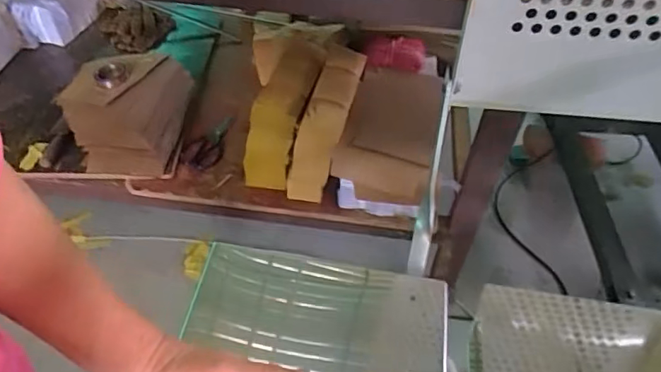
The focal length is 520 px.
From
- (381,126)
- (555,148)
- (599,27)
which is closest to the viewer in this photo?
(599,27)

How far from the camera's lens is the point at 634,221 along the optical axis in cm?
168.3

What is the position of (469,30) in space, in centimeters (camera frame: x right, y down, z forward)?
(15.0, -16.9, 56.1)

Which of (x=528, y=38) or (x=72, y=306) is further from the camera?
(x=528, y=38)

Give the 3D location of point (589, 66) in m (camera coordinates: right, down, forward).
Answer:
(0.288, -0.133, 0.584)

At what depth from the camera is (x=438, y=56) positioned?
1.22m

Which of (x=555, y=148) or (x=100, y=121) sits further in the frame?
(x=555, y=148)

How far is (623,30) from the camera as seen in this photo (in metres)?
0.56

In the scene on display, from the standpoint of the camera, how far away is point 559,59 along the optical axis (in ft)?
1.90

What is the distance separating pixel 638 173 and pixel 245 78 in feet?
4.30

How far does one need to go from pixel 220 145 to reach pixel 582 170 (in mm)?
1051

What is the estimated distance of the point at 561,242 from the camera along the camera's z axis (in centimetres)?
163.2

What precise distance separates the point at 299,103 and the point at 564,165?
3.011 feet

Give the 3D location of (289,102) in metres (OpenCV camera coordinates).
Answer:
(-0.081, -0.164, 1.007)

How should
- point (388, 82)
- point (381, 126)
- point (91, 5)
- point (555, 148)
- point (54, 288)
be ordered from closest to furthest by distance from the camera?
1. point (54, 288)
2. point (381, 126)
3. point (388, 82)
4. point (91, 5)
5. point (555, 148)

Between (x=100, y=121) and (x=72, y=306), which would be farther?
(x=100, y=121)

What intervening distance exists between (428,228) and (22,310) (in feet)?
1.34

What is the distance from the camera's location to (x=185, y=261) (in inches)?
53.87

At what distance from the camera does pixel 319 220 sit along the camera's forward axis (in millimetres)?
1103

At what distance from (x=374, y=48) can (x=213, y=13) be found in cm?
56.4

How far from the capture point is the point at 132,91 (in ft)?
3.74

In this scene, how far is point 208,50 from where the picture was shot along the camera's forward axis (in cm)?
142.0

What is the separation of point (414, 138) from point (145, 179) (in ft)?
1.91
